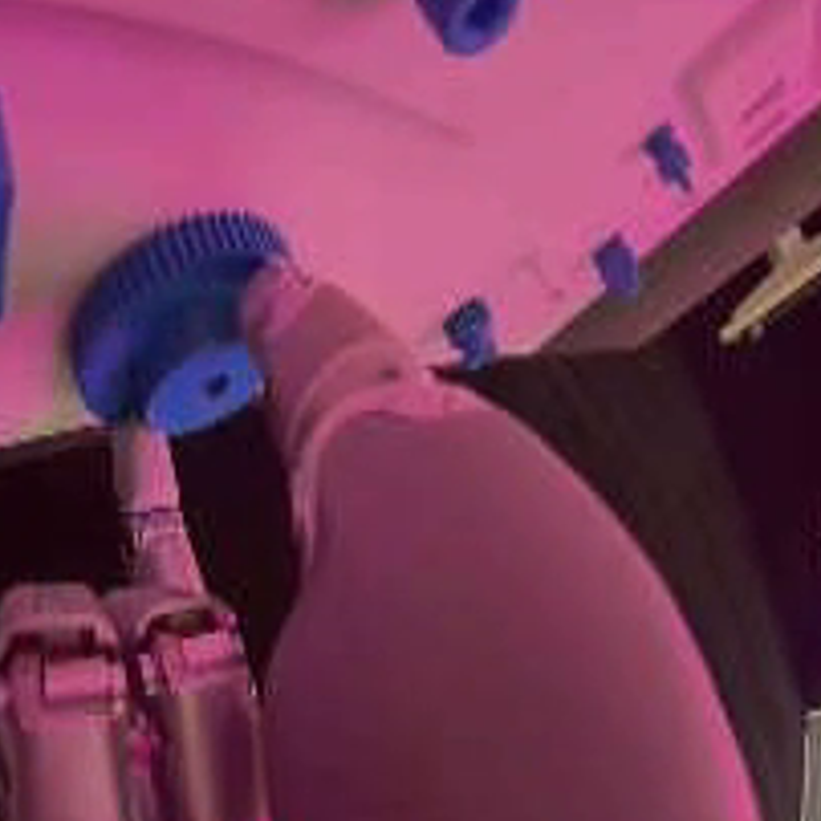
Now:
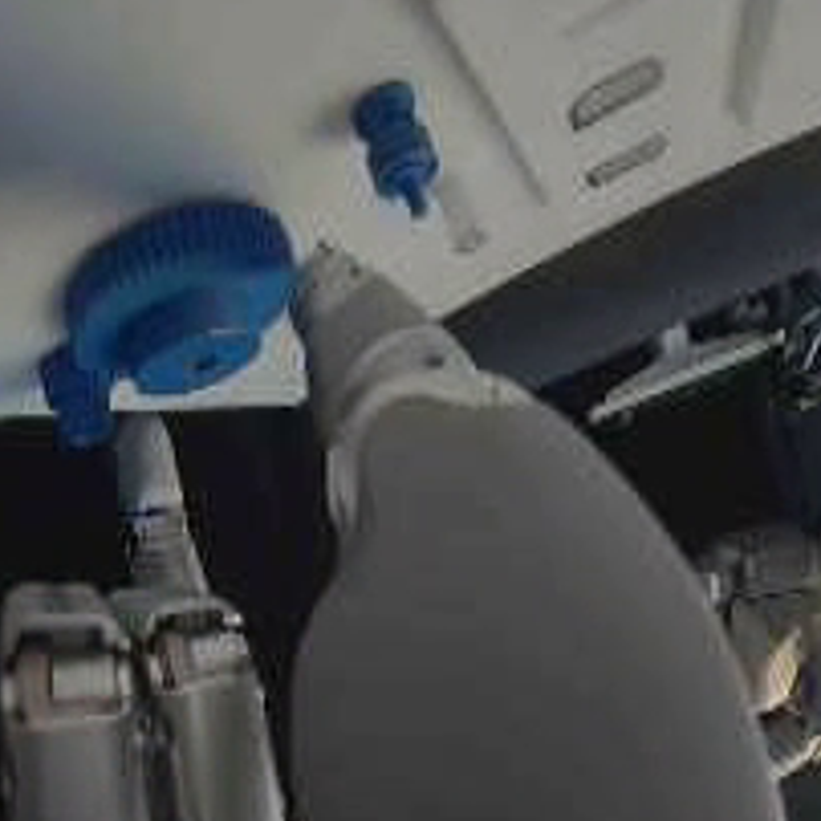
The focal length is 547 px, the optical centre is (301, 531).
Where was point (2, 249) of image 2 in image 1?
[486, 234]
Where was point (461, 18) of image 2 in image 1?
[706, 96]
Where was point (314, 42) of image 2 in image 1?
[644, 116]
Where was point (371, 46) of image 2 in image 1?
[662, 112]
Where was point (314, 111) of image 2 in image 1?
[632, 146]
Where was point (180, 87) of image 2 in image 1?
[593, 144]
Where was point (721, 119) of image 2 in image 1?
[812, 85]
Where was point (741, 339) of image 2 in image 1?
out of view
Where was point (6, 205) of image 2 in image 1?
[505, 208]
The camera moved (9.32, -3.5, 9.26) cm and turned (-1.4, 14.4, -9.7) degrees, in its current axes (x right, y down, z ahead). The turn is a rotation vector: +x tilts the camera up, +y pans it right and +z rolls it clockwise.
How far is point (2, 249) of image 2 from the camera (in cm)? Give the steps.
Same point in image 1: (486, 234)
Lens distortion: too large to triangulate
Depth by eye ≈ 9.4 cm
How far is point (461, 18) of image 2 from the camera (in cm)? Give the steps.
Same point in image 1: (706, 96)
Lens distortion: too large to triangulate
Depth by eye ≈ 7.0 cm
